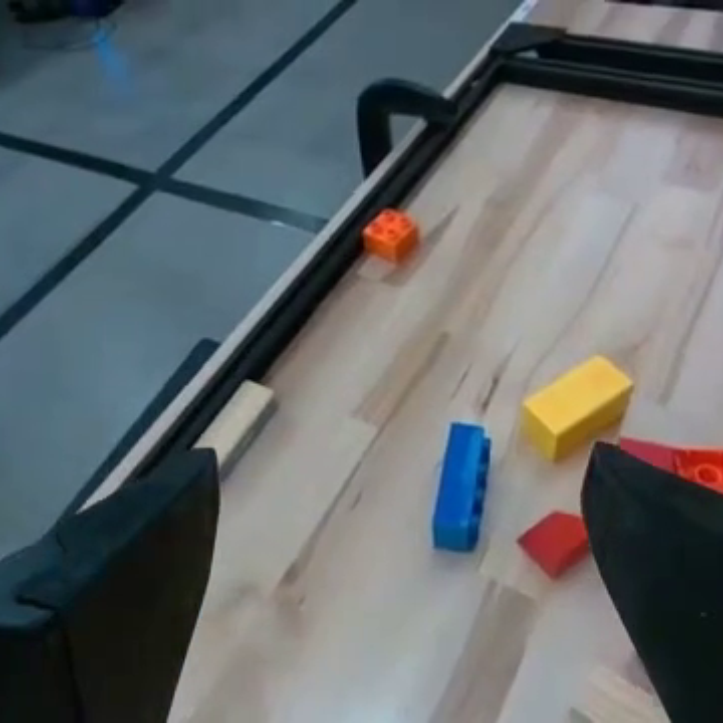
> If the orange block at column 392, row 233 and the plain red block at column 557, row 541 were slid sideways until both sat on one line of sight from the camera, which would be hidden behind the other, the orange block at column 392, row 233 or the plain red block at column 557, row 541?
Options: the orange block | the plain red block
the orange block
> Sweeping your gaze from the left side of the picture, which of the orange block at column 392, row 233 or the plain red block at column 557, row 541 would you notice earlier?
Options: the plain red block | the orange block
the orange block
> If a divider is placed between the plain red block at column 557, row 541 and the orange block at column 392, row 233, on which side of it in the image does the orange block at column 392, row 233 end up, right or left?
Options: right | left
left
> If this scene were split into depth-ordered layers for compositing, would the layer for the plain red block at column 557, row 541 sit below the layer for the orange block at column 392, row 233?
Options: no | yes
no
